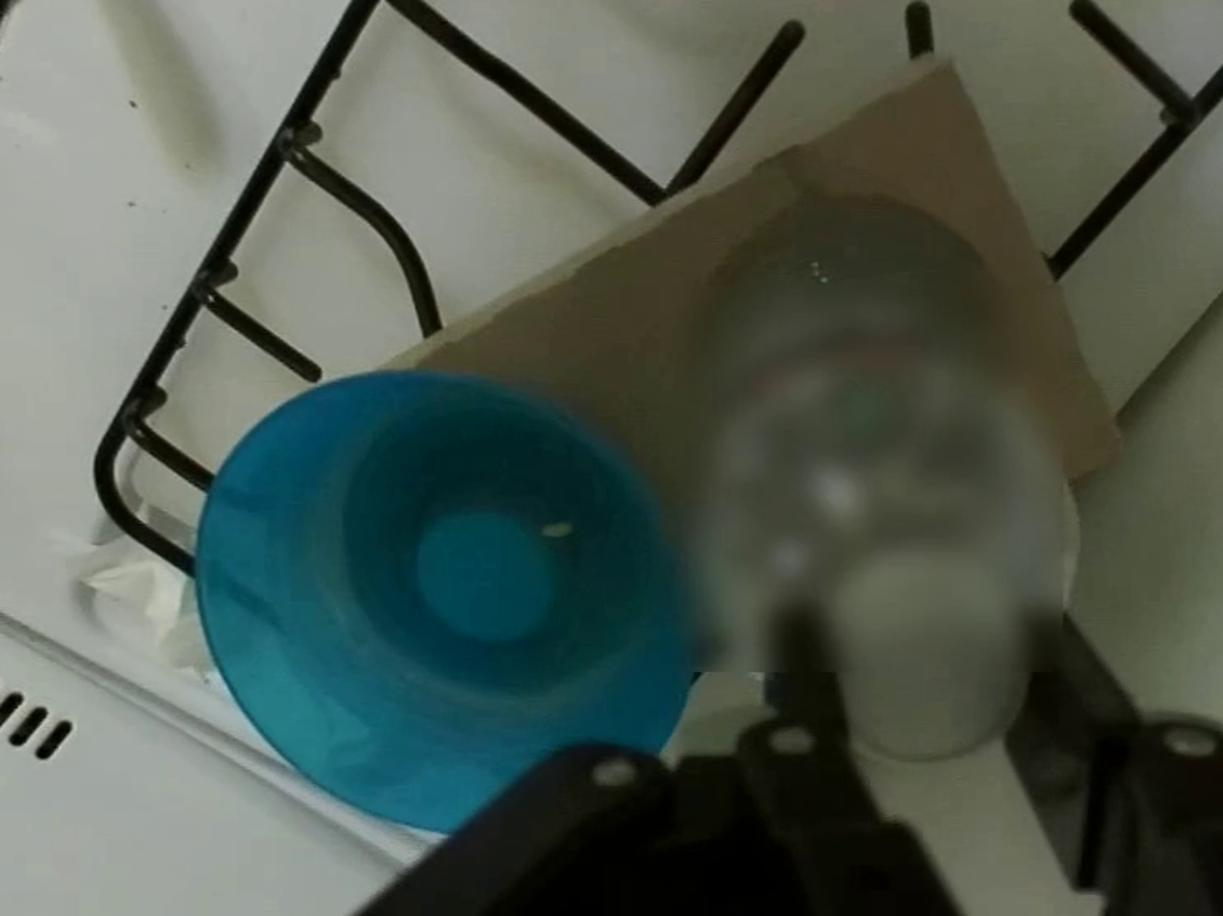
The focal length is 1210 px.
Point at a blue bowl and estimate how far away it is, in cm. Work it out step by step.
Pixel: (440, 588)
Edge pixels: (221, 672), (653, 502)
Size in the image = sqrt((653 - 221)**2 + (672 - 502)**2) = 464 px
Real size ~ 11.6 cm
Depth = focal length * real size / size in the image = 1210 * 11.6 / 464 = 30.2 cm
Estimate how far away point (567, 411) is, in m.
0.307
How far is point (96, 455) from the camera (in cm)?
45.4
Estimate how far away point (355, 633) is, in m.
0.328
